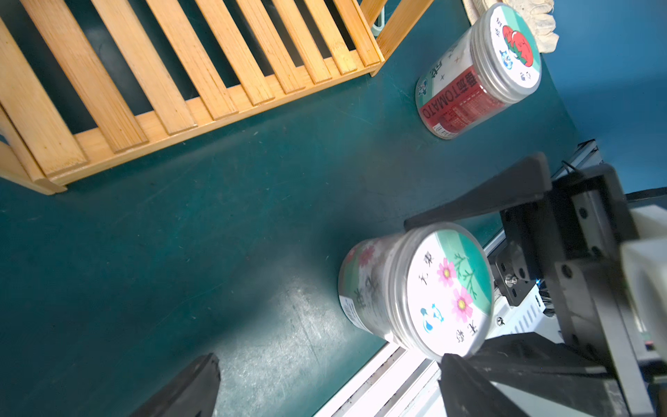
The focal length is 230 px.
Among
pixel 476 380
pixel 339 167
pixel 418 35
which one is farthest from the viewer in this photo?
pixel 418 35

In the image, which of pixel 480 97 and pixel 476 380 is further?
pixel 480 97

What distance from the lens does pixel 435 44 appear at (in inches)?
11.74

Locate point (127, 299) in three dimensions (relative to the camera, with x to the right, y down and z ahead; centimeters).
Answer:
(-13.0, 4.4, 15.1)

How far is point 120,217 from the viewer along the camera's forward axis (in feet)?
0.51

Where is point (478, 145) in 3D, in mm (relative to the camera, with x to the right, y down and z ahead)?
(199, -101, 311)

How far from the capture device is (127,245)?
0.15m

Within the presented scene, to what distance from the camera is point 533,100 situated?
38.0 centimetres

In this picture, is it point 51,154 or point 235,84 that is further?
point 235,84

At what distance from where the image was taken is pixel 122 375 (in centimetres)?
14.6

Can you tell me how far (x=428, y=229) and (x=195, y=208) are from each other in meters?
0.16

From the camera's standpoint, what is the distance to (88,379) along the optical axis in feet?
0.46

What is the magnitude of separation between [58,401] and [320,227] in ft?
0.63

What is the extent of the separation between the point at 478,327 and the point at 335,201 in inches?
5.47

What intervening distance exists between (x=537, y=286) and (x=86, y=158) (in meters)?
0.49

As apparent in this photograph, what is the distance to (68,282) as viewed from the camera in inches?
5.53

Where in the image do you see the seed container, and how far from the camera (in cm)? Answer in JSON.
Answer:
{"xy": [447, 289], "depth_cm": 14.2}

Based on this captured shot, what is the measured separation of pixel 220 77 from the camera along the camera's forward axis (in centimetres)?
18.4
